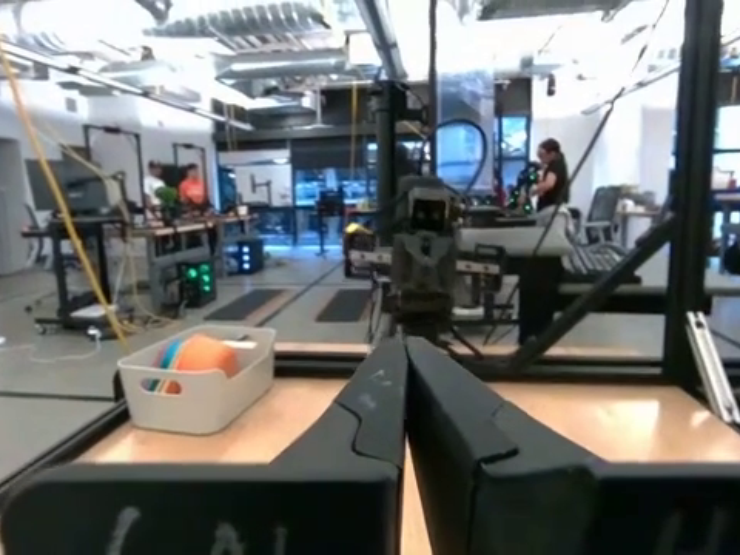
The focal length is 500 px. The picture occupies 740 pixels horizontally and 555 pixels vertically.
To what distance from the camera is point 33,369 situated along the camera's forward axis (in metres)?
3.291

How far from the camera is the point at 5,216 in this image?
5325 mm

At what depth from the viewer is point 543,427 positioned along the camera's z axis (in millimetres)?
67

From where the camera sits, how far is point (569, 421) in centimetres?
59.7

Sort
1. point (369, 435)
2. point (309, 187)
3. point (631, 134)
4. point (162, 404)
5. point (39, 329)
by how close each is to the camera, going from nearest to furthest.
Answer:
point (369, 435), point (162, 404), point (39, 329), point (631, 134), point (309, 187)

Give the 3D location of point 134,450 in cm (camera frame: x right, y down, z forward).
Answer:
(-26.1, 19.2, 54.3)

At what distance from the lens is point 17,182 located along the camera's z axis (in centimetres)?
540.4

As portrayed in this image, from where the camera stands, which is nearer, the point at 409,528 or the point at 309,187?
the point at 409,528

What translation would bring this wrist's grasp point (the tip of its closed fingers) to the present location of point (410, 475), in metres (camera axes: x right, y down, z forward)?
(0.032, 0.175, 0.380)

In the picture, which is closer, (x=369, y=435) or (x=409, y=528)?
(x=369, y=435)

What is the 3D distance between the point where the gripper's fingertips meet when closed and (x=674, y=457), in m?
0.528

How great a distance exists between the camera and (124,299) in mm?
4381

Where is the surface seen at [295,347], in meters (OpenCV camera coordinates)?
(-0.127, 0.119, 0.845)

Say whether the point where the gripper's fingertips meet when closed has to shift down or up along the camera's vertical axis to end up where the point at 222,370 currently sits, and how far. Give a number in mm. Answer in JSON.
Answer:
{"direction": "down", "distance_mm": 90}

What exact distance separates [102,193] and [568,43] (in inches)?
172.71

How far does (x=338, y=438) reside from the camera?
6.4 centimetres

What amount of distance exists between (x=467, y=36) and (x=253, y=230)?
300.7 cm

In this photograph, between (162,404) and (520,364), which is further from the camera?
(520,364)

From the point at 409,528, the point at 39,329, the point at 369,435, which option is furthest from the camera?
the point at 39,329

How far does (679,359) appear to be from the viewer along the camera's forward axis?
68.7 cm

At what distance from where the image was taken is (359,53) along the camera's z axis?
5254mm

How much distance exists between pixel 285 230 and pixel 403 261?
5.227m

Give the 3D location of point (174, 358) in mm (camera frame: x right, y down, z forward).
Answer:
(-249, 103, 629)

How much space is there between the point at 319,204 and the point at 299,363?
4871mm

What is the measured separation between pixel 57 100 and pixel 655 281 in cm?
586.9

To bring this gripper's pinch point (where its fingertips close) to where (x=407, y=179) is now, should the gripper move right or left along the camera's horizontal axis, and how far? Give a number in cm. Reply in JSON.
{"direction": "right", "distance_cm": 3.9}

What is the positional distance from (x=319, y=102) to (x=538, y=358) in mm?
5351
